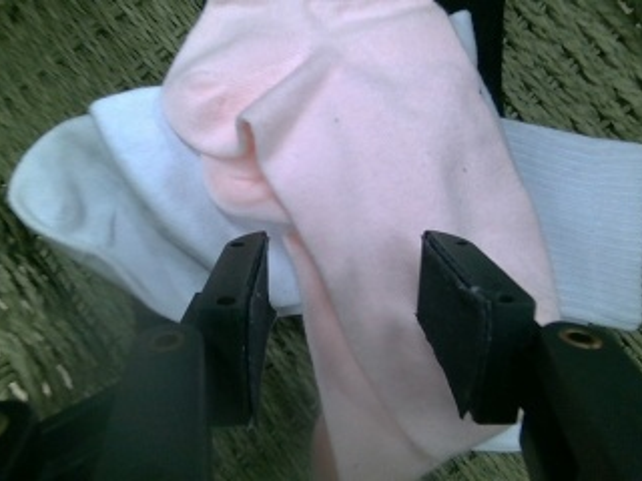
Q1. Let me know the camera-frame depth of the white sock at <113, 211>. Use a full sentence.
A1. Measured from the camera, the white sock at <113, 211> is 0.158 meters away.

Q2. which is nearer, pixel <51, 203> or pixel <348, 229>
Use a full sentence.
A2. Of pixel <51, 203> and pixel <348, 229>, the one in front from the camera's view is pixel <348, 229>.

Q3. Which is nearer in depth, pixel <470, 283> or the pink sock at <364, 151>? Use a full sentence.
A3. Of pixel <470, 283> and the pink sock at <364, 151>, the lower depth value goes to pixel <470, 283>.

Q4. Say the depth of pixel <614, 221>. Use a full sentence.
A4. The scene depth at pixel <614, 221> is 0.161 meters.

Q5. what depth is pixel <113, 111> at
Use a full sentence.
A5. The distance between the lens and pixel <113, 111> is 0.134 meters.

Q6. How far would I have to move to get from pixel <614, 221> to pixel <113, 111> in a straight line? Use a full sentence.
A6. The direct distance between pixel <614, 221> and pixel <113, 111> works out to 0.177 meters.

